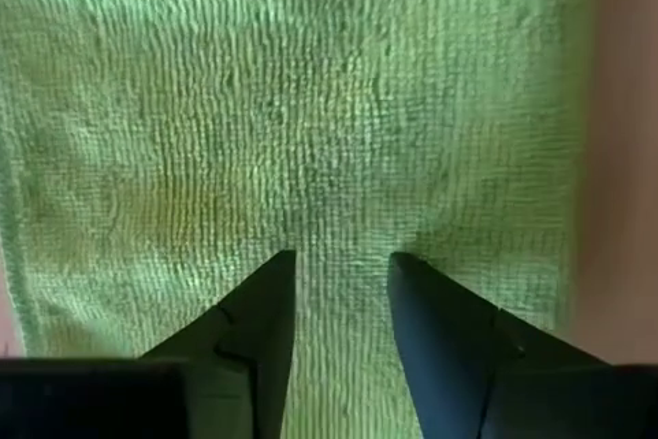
(1) Please estimate how far the green towel at (253, 101) lies ahead of the gripper tips along its pointing axis.
Solution: 0.016 metres
(2) The green towel at (253, 101) is on the left or the right of the end effector?
A: right B: left
Solution: B
(3) Am I supposed to move up or down in my camera frame to point at the green towel at (253, 101)?
A: down B: up
Solution: B
